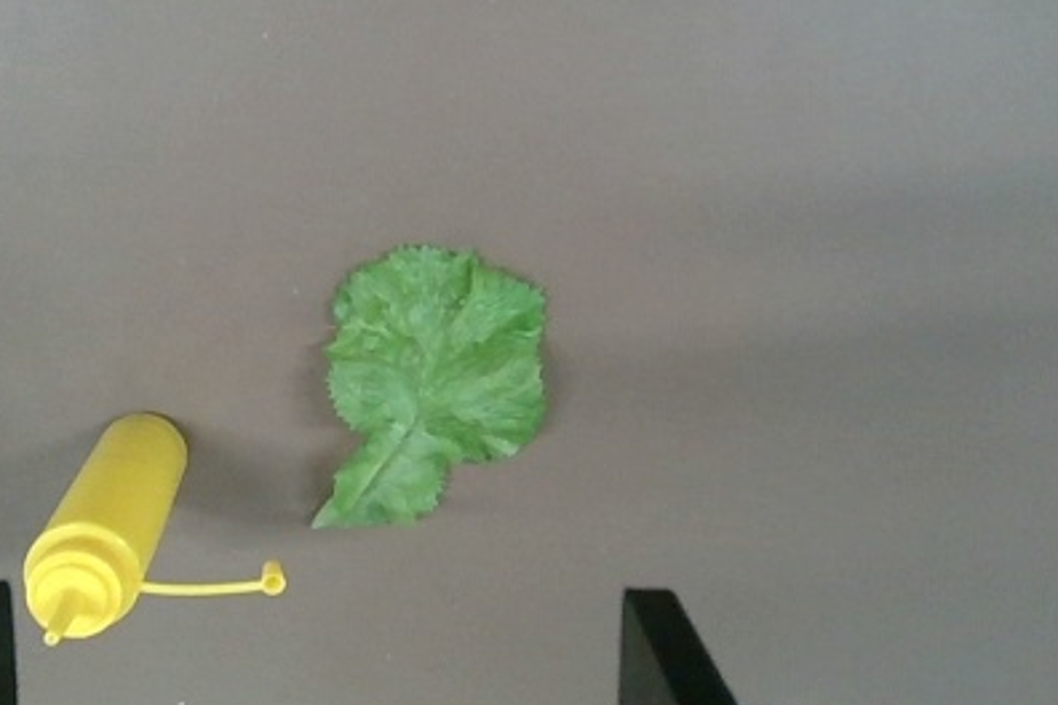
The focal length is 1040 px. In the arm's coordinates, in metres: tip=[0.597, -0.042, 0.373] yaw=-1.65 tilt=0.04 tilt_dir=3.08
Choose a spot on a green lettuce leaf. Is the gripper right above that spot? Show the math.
Green lettuce leaf: at (434, 348)
Going straight down, the gripper lands at: (367, 235)
Offset right in the picture ≈ 0.034 m
Offset up in the picture ≈ -0.059 m
Picture right, in the arm's axes = (cos(yaw), sin(yaw)) = (cos(-1.65), sin(-1.65)) = (-0.079, -0.997)
Picture up, in the arm's axes = (-sin(yaw), cos(yaw)) = (0.997, -0.079)
Move = offset right · picture right + offset up · picture up = 0.034 · (-0.079, -0.997) + (-0.059) · (0.997, -0.079) = (-0.062, -0.029) m
Target = tip + move = (0.597, -0.042) + (-0.062, -0.029) = (0.535, -0.071) m
Length of the move = √((-0.062)² + (-0.029)²) = 0.068 m
Lined up (within 0.02 m)? 0.068 ≥ 0.02, so no
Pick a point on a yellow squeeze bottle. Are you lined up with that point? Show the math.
Yellow squeeze bottle: at (84, 570)
Going straight down, the gripper lands at: (367, 235)
Offset right in the picture ≈ -0.111 m
Offset up in the picture ≈ -0.108 m
Picture right, in the arm's axes = (cos(yaw), sin(yaw)) = (cos(-1.65), sin(-1.65)) = (-0.079, -0.997)
Picture up, in the arm's axes = (-sin(yaw), cos(yaw)) = (0.997, -0.079)
Move = offset right · picture right + offset up · picture up = -0.111 · (-0.079, -0.997) + (-0.108) · (0.997, -0.079) = (-0.099, 0.119) m
Target = tip + move = (0.597, -0.042) + (-0.099, 0.119) = (0.498, 0.077) m
Length of the move = √((-0.099)² + 0.119²) = 0.155 m
Lined up (within 0.02 m)? 0.155 ≥ 0.02, so no
